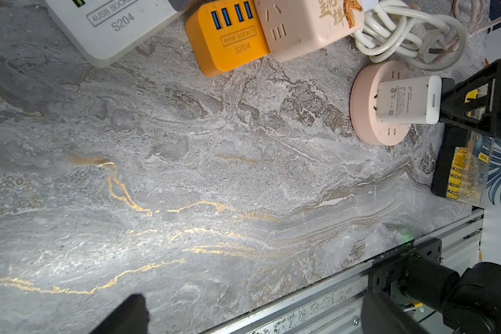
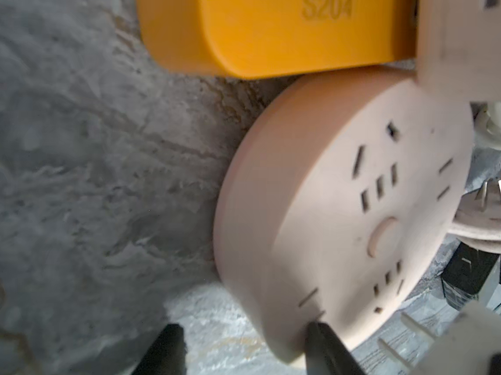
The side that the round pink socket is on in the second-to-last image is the right.
